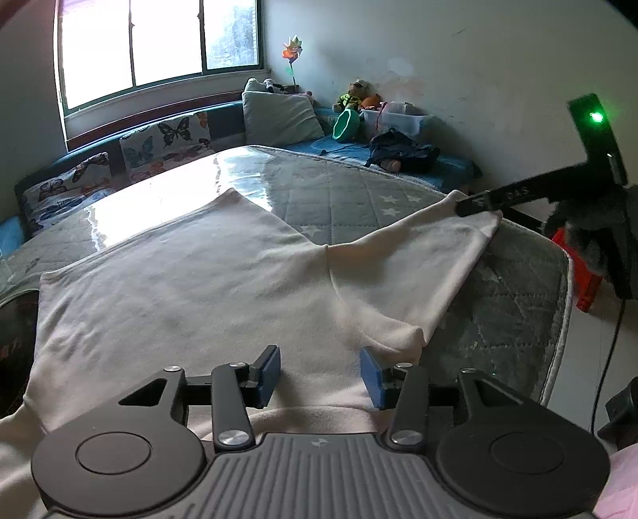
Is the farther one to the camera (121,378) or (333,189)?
(333,189)

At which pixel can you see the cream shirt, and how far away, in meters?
[191, 280], 0.237 meters

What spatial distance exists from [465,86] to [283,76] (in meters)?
1.840

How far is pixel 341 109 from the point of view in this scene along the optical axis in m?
2.059

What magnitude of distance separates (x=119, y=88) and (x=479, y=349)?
9.785 ft

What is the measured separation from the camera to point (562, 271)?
244 mm

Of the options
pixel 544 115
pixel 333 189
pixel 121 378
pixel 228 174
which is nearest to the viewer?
pixel 121 378

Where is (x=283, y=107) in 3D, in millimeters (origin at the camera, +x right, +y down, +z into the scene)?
(-278, -1288, 1951)

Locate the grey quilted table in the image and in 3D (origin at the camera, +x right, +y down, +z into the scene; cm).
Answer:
(518, 304), at (16.7, 2.1, 20.9)

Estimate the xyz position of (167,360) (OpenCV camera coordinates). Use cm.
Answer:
(-10.0, 5.3, 17.0)

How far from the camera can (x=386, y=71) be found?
5.741 ft

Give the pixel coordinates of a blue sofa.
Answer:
(450, 167)

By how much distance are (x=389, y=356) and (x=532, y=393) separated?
10.1 centimetres

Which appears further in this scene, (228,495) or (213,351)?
(213,351)

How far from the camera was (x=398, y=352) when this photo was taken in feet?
0.522

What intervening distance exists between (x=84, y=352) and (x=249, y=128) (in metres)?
2.112

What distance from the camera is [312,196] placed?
1.245ft

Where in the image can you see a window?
(159, 43)

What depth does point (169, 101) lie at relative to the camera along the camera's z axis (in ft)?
6.652

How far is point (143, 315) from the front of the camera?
203 millimetres

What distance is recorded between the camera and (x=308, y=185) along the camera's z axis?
418 millimetres
